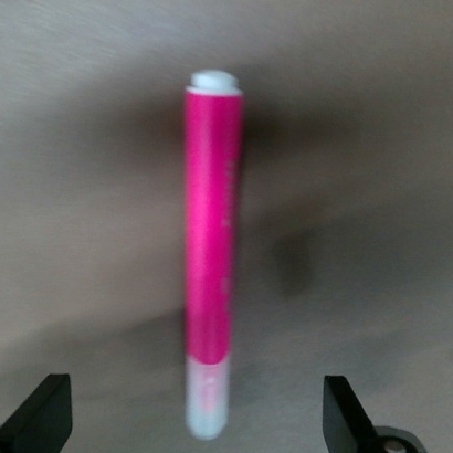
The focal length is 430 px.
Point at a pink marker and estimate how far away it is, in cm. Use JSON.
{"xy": [209, 253], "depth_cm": 14.3}
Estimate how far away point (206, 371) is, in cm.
16.6
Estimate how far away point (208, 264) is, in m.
0.145
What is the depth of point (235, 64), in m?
0.134
